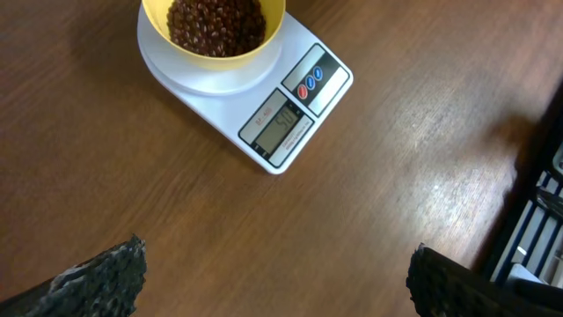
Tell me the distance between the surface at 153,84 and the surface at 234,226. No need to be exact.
approximately 17 cm
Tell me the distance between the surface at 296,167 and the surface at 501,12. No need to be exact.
approximately 39 cm
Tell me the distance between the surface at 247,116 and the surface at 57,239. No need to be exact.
approximately 21 cm
